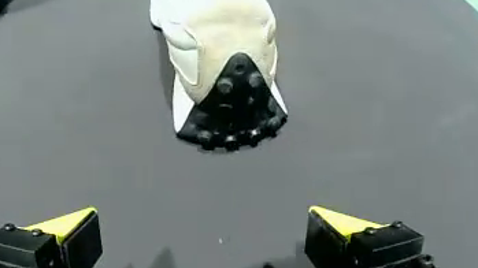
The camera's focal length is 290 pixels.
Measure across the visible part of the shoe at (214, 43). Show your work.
True size ≈ 7.6 cm
Opposite edges: (167, 54), (276, 30)
Size in pixels = √((276 - 167)² + (54 - 30)²) = 112 px
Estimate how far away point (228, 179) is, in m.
0.211
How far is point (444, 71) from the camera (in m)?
0.270
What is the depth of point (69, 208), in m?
0.200
